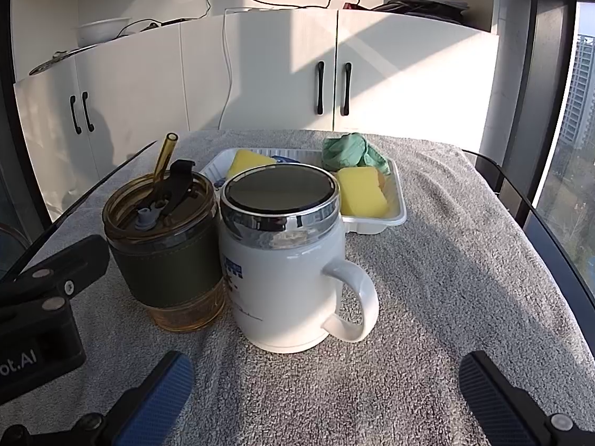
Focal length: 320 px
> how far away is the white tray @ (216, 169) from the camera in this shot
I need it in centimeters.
about 45.0 centimeters
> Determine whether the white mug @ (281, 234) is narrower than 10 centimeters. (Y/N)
Y
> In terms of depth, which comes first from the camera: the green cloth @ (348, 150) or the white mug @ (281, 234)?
the white mug
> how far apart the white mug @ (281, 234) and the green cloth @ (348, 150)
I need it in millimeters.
about 261 millimeters
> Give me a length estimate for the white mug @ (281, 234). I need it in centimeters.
about 13.5 centimeters
